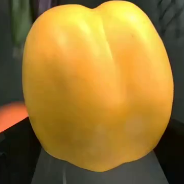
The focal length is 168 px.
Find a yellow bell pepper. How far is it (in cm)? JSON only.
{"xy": [97, 81], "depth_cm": 6.6}
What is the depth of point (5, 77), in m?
0.275
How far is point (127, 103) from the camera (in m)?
0.070
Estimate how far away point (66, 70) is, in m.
0.066
